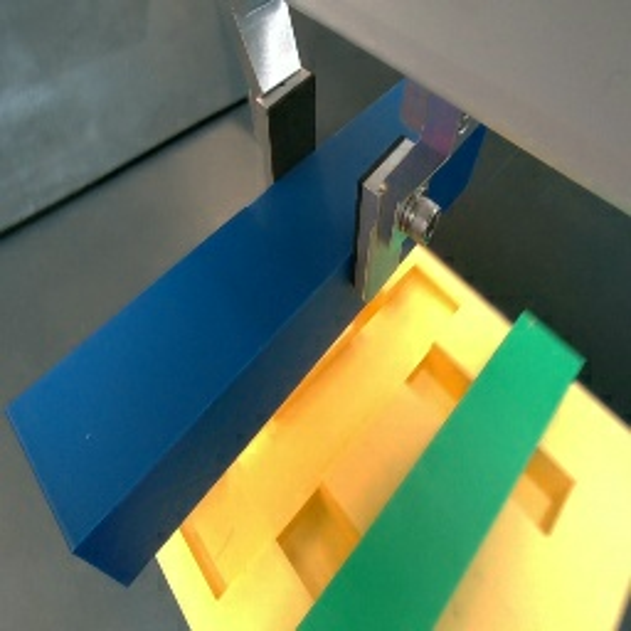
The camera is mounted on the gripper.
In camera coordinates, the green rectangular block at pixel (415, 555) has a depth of 163 millimeters.
